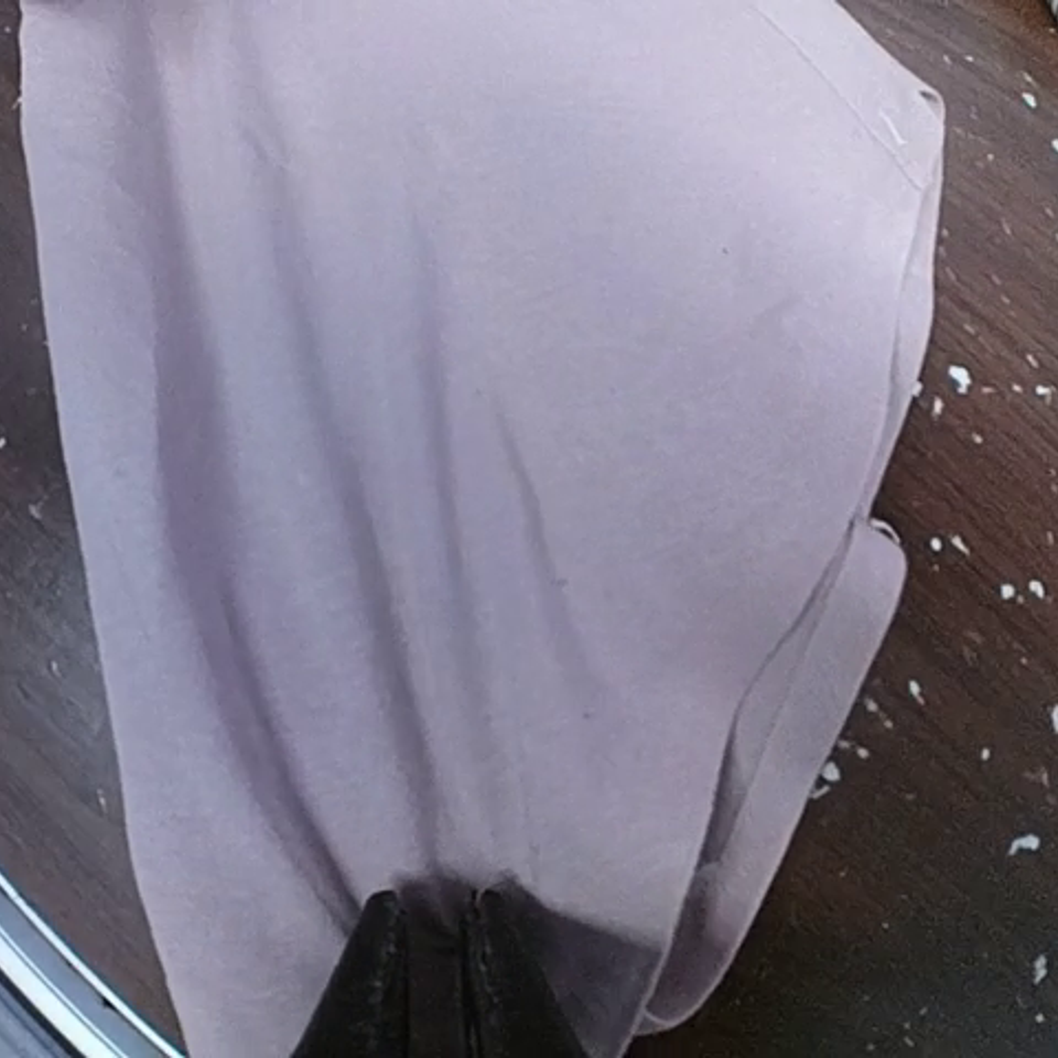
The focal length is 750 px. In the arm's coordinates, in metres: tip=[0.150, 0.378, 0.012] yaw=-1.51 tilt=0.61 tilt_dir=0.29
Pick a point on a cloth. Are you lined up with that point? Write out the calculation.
Cloth: at (490, 331)
Where the gripper would land, going straight down: (442, 912)
Error right in the image ≈ 0.009 m
Error up in the image ≈ 0.086 m
Image right, in the arm's axes = (cos(yaw), sin(yaw)) = (cos(-1.51), sin(-1.51)) = (0.061, -0.998)
Image up, in the arm's axes = (-sin(yaw), cos(yaw)) = (0.998, 0.061)
Move = error right * image right + error up * image up = 0.009 * (0.061, -0.998) + 0.086 * (0.998, 0.061) = (0.086, -0.004) m
New position = tip + move = (0.150, 0.378) + (0.086, -0.004) = (0.236, 0.374) m
Distance to move = sqrt(0.086^2 + (-0.004)^2) = 0.086 m
Lined up (within 0.02 m)? 0.086 >= 0.02, so no
